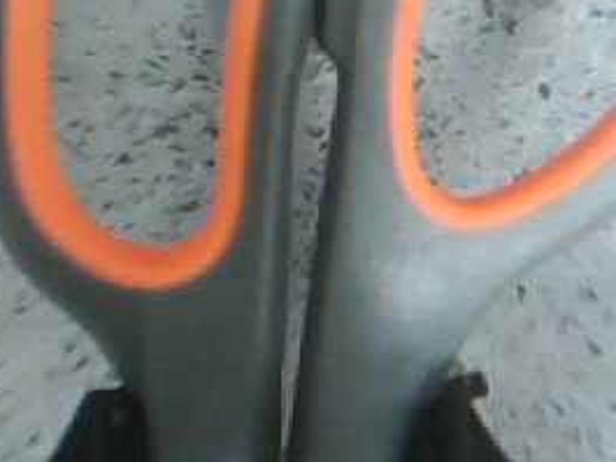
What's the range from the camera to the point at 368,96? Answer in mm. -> 109 mm
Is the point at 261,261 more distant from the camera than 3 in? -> yes
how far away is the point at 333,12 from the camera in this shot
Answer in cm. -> 11.1 cm
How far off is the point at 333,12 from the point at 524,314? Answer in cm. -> 8.8 cm
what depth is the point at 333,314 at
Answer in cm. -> 11.3 cm
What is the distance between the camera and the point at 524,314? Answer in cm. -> 18.5 cm
